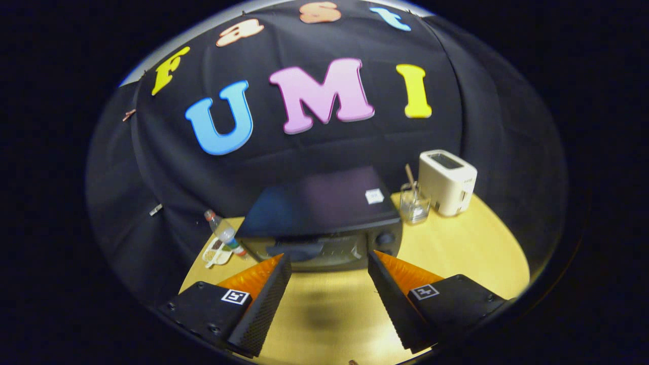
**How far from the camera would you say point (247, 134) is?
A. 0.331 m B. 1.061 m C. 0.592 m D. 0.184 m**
C.

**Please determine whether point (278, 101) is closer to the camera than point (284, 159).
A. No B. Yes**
B.

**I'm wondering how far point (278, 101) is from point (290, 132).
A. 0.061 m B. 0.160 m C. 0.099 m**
B.

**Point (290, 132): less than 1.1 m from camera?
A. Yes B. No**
A.

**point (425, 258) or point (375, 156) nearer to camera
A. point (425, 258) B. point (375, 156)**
A.

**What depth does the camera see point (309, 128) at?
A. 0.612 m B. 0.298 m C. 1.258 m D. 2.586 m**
A.

